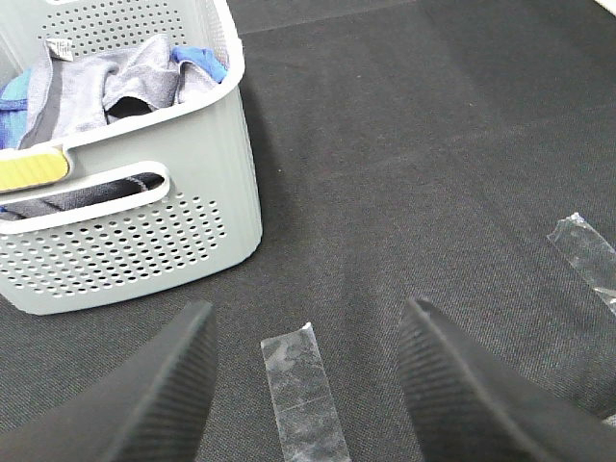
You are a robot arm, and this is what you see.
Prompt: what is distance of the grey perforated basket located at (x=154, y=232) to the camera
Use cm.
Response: 36.5

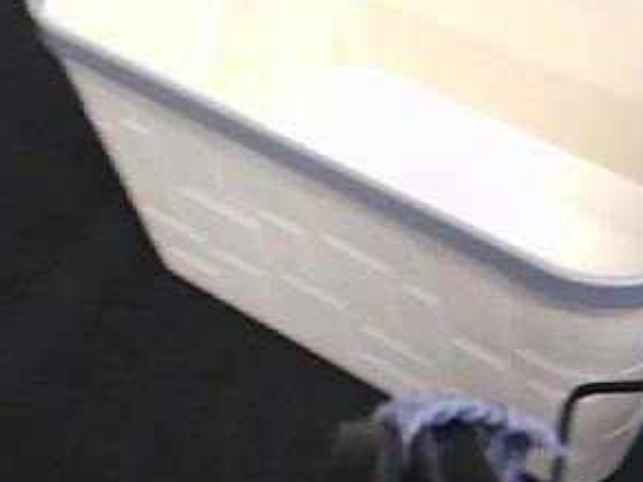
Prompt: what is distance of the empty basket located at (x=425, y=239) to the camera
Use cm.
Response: 45.7

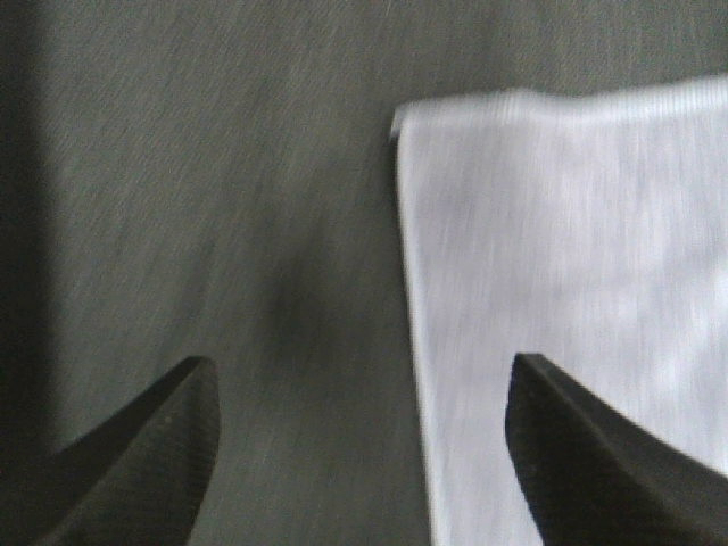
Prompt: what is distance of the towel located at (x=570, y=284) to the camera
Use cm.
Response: 20.6

